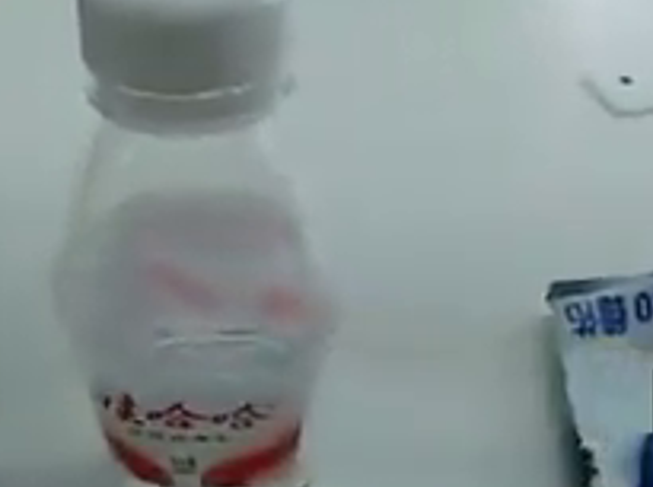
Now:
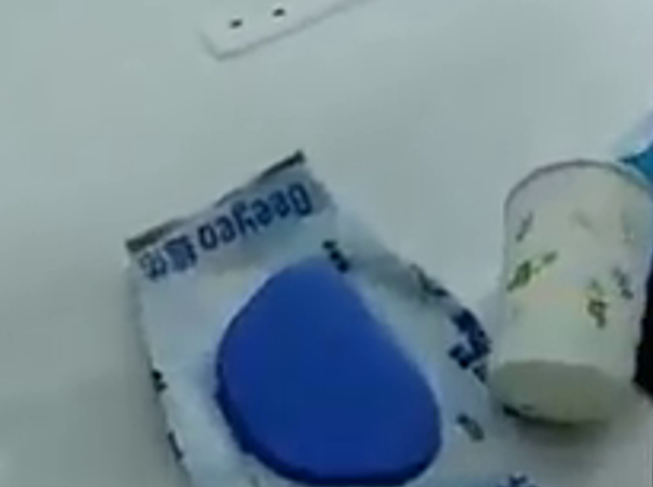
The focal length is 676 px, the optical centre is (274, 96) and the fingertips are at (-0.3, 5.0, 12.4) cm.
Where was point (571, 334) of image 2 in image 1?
out of view
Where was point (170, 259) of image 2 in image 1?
[601, 319]
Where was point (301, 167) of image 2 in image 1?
out of view
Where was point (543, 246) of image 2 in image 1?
out of view
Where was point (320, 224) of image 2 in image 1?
out of view
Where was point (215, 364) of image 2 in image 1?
[640, 452]
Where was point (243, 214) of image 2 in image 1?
out of view
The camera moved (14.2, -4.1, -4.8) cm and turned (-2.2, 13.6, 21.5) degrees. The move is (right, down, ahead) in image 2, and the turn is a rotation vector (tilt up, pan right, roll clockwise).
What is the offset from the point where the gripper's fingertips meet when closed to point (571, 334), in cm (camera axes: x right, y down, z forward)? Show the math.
In image 1: out of view, so can't triangulate
Estimated depth ≈ 19.0 cm
Right of the camera ≈ 9.4 cm
Down from the camera ≈ 7.5 cm
From the fingertips = (right, down, depth) − fingertips = (9.4, 7.5, 19.0) − (-0.3, 5.0, 12.4) = (9.7, 2.5, 6.6) cm
Would the fingertips close on that exact spot? no
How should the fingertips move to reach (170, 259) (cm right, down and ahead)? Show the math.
In image 1: (601, 319)
Lens distortion: too large to triangulate
Estimated depth ≈ 31.1 cm
Right of the camera ≈ -4.9 cm
Down from the camera ≈ 7.7 cm
From the fingertips = (right, down, depth) − fingertips = (-4.9, 7.7, 31.1) − (-0.3, 5.0, 12.4) = (-4.6, 2.7, 18.7) cm
Would the fingertips close on that exact spot? no
